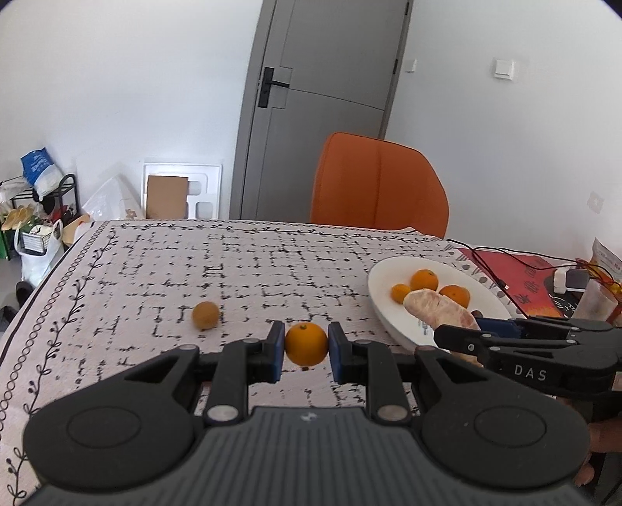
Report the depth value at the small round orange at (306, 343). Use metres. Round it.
0.13 metres.
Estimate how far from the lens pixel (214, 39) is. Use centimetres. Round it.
It's about 114 centimetres away.
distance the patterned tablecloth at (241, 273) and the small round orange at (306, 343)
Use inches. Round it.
About 9 inches apart.
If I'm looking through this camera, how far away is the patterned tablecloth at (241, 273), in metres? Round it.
It's roughly 0.35 metres from the lens.
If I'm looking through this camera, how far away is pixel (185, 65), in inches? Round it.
47 inches from the camera.
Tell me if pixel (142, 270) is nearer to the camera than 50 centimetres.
Yes
